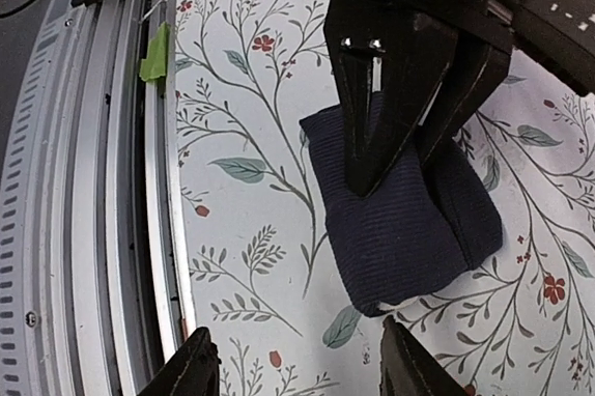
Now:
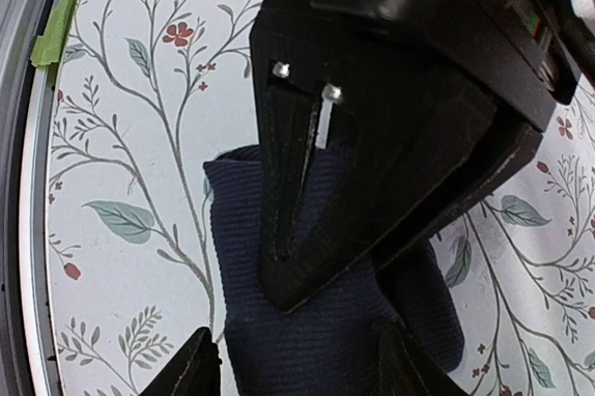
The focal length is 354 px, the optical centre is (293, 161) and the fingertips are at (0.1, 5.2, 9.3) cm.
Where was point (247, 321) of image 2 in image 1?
[340, 207]
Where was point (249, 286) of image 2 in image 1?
[340, 187]
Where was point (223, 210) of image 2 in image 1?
[317, 142]
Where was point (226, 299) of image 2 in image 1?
[324, 200]
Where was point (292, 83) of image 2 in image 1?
[353, 47]
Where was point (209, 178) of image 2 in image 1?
[305, 128]
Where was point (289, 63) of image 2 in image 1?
[349, 36]
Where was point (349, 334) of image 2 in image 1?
[411, 205]
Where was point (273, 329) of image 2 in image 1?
[358, 208]
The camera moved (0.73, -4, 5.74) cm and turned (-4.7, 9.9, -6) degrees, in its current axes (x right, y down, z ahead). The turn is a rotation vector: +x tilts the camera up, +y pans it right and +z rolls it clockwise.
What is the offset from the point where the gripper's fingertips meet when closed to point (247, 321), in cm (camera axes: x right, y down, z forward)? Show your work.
Same point in image 1: (340, 207)
Lens distortion: too large to triangulate
Depth by eye: about 9.7 cm
Right of the camera: about -1.4 cm
Down from the camera: about 4.8 cm
From the fingertips = (right, down, depth) - fingertips = (-1.4, 4.8, 9.7) - (0.1, 5.2, 9.3) = (-1.5, -0.4, 0.4) cm
If I closed now, would that point be between the fingertips? maybe
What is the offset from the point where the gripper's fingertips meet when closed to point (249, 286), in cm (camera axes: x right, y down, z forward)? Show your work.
Same point in image 1: (340, 187)
Lens distortion: small
Corrected for the turn = (340, 187) rotated by (4.7, -9.9, 6) degrees = (277, 159)
Disparity in y = 159 - 286 = -127 px
Pixels from centre = 159 - 161 = -2 px
Depth = (focal length * move down - pixels from centre * move ahead) / disparity = (354 * (-4) - (-2) * 5.74) / (-127) = (-1416 - (-11.48)) / (-127) = -1404.52 / (-127) = 11.1 cm
Right of the camera: about -1.5 cm
Down from the camera: about 4.1 cm
From the fingertips = (right, down, depth) - fingertips = (-1.5, 4.1, 11.1) - (0.1, 5.2, 9.3) = (-1.6, -1.1, 1.8) cm
If I closed now, would that point be between the fingertips? no
